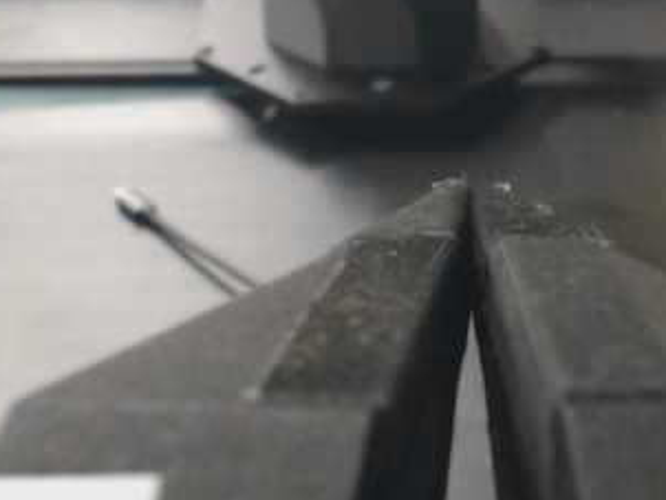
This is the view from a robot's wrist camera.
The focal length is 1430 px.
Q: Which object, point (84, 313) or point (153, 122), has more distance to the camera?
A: point (153, 122)
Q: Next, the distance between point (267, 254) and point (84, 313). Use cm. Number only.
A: 7.9
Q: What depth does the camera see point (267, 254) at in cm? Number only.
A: 60.3
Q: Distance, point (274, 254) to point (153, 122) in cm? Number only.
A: 12.8
